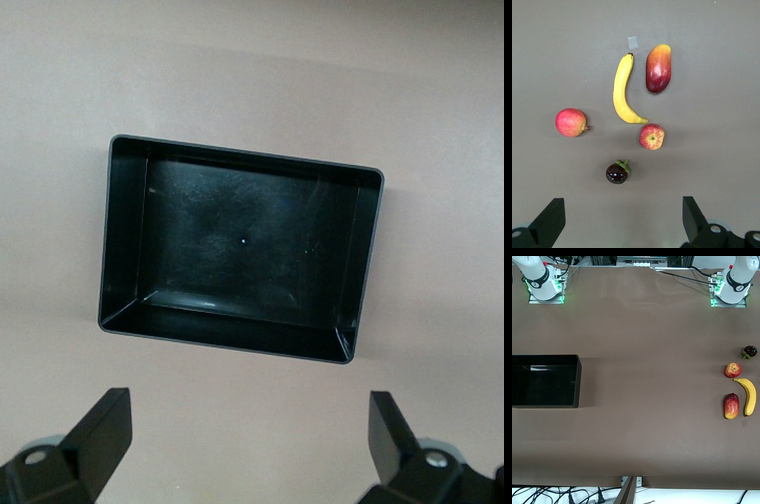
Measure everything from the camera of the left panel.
[request] Depth reading at the box at x=363, y=253 in inches? Just the number.
[reply] 20.4
[request] how far away is the spot at x=499, y=82 from the camera in this shot
Give it in inches. Just the number.
[reply] 20.4
[request] If I drew a straight line from the spot at x=0, y=155 to the box at x=363, y=253, how long would it be in inches? Just the number.
[reply] 20.7
[request] The spot at x=316, y=166 closer than the spot at x=0, y=155? True or false?
[reply] true
[request] Camera-to-spot at x=283, y=63 range in inches? Just the number.
[reply] 21.4
[request] quick q: the spot at x=62, y=483 farther from cam than the spot at x=441, y=175? True or false?
[reply] false
